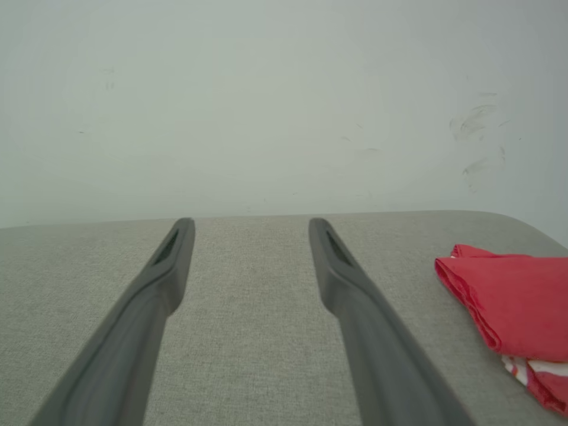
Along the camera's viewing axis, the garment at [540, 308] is 25.1cm out.
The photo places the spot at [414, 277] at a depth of 33.2cm.
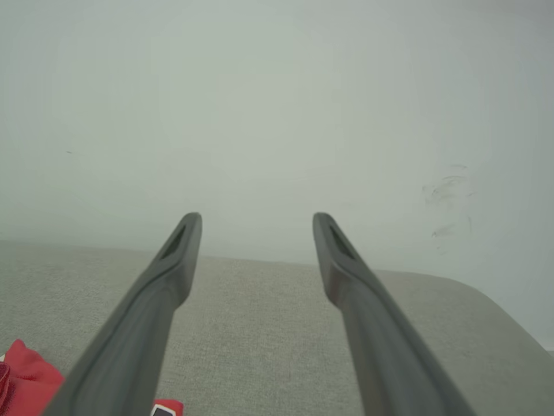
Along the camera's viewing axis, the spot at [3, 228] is 69.9cm out.
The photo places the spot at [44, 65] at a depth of 57.3cm.
